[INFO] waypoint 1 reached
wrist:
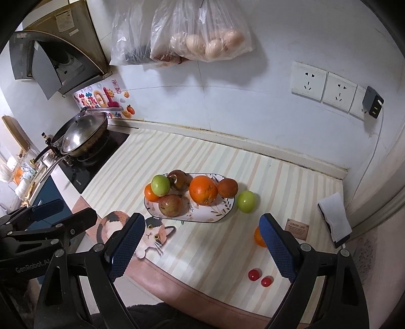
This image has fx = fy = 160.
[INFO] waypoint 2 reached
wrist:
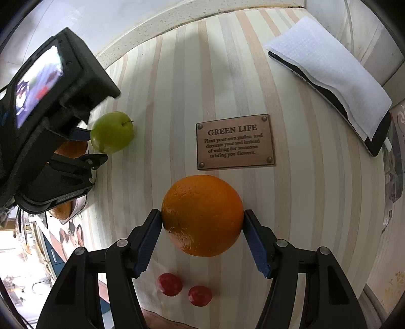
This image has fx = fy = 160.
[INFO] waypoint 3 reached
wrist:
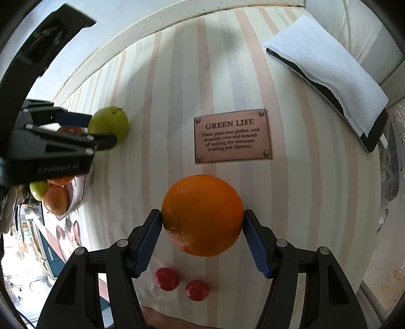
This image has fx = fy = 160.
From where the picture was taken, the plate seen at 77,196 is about 22.6 centimeters away.
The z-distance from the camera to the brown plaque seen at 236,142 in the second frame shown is 14.1 centimeters.
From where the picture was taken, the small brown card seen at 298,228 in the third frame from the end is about 35.7 centimeters away.
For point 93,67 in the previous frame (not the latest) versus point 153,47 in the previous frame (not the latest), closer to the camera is point 93,67 in the previous frame (not the latest).
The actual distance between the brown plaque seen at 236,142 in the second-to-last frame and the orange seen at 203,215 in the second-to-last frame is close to 7.7 centimeters.
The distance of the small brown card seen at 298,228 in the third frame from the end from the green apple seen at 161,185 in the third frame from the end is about 39.7 centimeters.
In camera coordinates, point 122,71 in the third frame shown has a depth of 21.1 centimeters.
